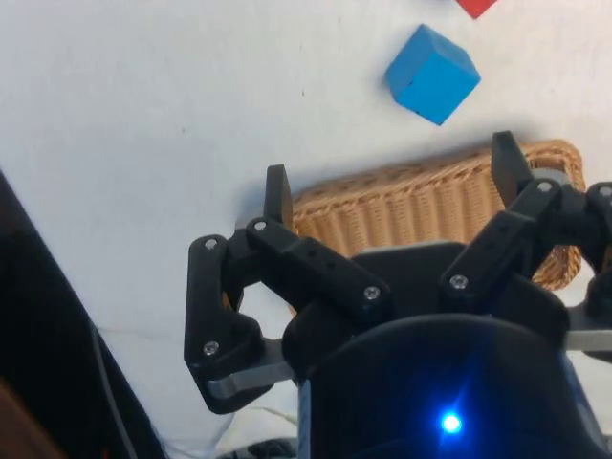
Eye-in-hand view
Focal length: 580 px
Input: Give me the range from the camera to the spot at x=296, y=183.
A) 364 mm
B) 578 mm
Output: B
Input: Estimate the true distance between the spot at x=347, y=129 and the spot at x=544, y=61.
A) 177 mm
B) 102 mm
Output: A
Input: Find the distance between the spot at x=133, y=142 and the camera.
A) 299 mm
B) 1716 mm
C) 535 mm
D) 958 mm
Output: C
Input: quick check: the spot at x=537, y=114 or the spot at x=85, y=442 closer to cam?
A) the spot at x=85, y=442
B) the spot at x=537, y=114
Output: B
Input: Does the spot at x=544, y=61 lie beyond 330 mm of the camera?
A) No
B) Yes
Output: B
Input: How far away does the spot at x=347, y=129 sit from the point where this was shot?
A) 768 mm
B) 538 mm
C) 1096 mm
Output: B
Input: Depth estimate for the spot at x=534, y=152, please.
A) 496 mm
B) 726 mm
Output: A
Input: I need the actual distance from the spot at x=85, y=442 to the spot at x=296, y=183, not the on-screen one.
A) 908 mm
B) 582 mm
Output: A
